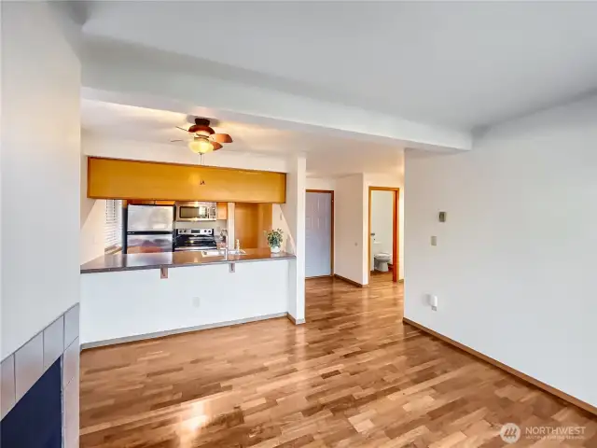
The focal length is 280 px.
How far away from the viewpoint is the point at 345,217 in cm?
604

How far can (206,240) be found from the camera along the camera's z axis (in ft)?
17.4

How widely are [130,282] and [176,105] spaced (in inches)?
90.6

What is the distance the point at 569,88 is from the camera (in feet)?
6.21

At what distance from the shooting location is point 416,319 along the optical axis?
11.8 feet

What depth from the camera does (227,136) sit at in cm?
249

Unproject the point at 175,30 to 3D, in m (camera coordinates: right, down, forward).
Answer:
(-0.56, -0.88, 1.28)

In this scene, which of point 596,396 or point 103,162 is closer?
point 596,396

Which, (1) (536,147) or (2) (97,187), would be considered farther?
(2) (97,187)

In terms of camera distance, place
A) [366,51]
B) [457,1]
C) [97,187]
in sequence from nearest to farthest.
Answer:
1. [457,1]
2. [366,51]
3. [97,187]

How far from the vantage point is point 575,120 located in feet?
7.02

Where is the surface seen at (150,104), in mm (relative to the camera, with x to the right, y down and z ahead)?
(-893, -724, 1701)

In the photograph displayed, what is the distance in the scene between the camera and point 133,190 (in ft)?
10.6

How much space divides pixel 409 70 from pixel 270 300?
3.16 m

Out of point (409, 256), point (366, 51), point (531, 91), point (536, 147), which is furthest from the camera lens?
point (409, 256)

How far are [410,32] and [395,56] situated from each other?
202 mm

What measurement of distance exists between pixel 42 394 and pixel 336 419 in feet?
5.59

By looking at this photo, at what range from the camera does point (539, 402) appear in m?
2.19

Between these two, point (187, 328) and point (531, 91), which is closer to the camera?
point (531, 91)

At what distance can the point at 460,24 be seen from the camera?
1246mm

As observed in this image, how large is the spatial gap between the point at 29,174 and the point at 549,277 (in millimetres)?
3248

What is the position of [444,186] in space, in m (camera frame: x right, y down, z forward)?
(1.66, -0.43, 3.20)

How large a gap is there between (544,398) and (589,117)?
2.18 metres
